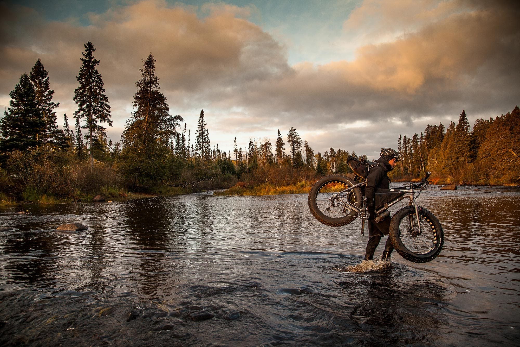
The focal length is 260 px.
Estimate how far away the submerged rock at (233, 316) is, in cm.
361.7
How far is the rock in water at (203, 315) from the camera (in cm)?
359.6
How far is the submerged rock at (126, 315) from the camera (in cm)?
360.4
